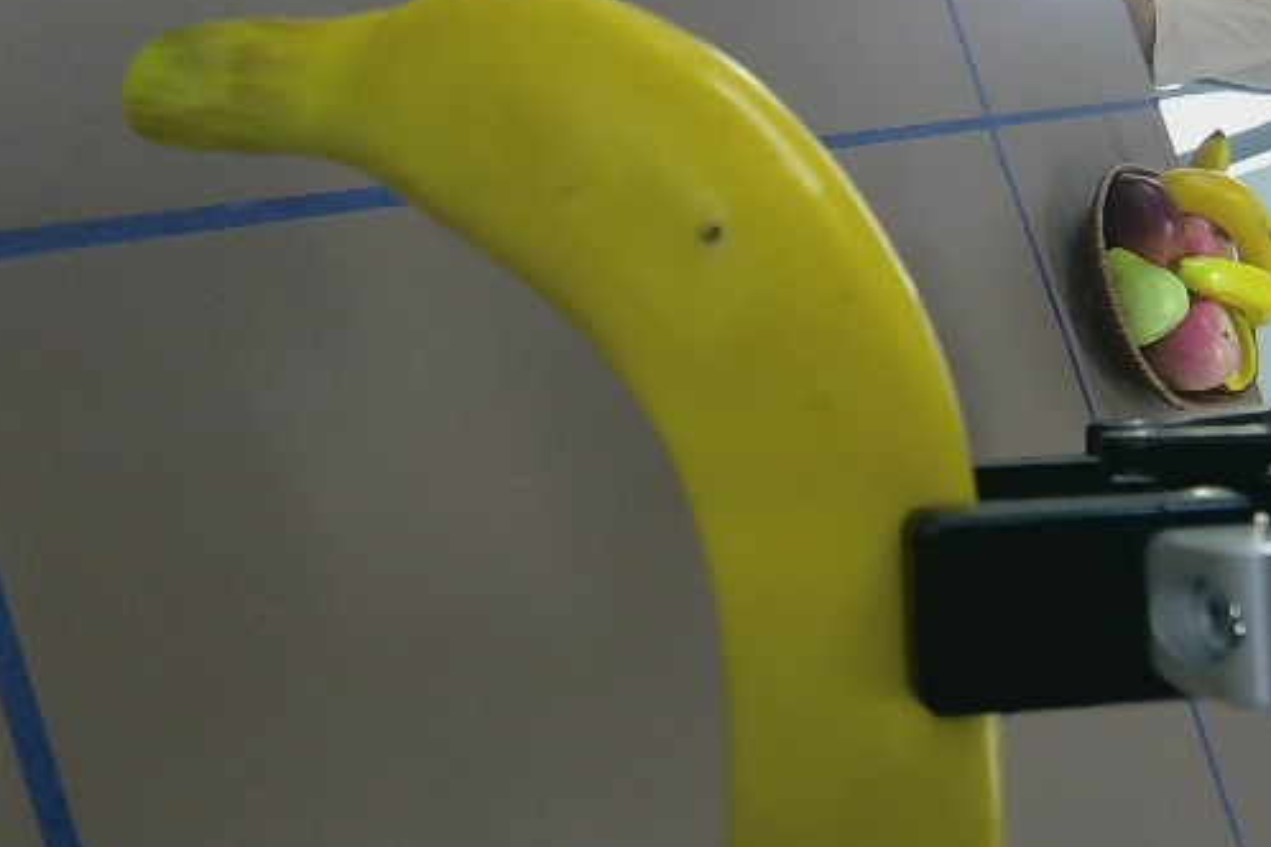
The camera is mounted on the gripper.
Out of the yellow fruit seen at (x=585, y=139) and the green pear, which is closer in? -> the yellow fruit
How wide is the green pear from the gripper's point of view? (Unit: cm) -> 5.2 cm
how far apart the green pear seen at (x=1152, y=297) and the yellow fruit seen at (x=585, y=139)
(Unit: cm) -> 93.0 cm
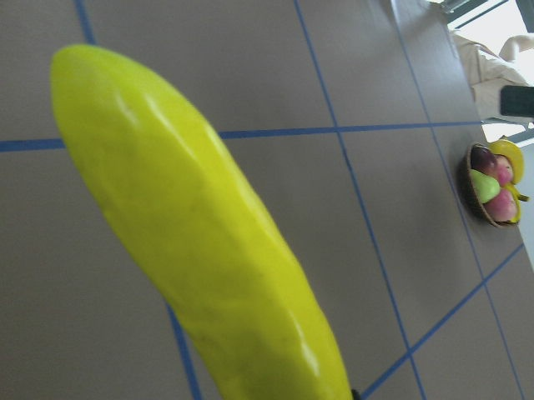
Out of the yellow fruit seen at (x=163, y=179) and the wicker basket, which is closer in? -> the yellow fruit
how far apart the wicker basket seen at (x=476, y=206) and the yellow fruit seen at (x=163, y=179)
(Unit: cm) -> 102.2 cm
